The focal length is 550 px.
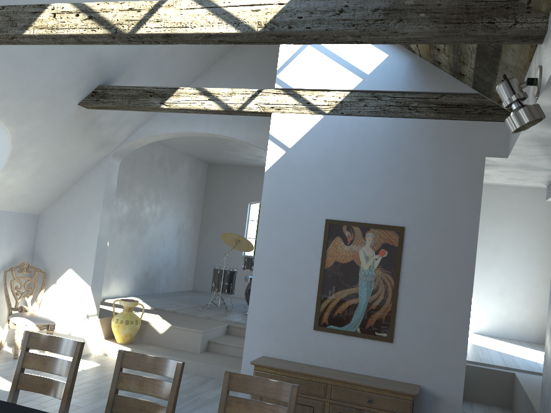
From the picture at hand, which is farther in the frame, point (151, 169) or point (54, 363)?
point (151, 169)

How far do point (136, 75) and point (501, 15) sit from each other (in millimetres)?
4487

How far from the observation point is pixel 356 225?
5.11 metres

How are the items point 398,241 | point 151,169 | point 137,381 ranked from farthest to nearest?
point 151,169 > point 398,241 > point 137,381

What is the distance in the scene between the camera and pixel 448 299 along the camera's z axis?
480cm

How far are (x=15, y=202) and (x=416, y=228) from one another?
5.19 metres

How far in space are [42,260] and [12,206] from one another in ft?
2.99

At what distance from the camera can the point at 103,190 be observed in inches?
296

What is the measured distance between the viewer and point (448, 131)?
16.2ft

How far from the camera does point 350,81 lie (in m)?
5.27

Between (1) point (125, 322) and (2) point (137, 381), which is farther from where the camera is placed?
(1) point (125, 322)

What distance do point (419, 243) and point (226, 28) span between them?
2.59 m

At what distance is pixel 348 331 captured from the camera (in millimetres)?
5031

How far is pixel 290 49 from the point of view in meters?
5.50

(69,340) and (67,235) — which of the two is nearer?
(69,340)

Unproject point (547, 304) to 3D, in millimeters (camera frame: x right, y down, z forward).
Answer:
(5132, 1845, 10320)

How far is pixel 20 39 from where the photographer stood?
4.14 meters

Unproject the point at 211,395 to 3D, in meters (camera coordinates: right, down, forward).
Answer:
(-0.73, 2.15, 6.24)

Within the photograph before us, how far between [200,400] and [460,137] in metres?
3.84

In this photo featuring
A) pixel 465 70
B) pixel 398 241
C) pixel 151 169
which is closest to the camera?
pixel 465 70

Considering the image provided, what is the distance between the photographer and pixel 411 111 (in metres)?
5.08

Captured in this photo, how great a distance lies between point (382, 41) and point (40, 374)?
209 inches

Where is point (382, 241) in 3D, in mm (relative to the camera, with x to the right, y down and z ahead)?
(979, 323, 5024)
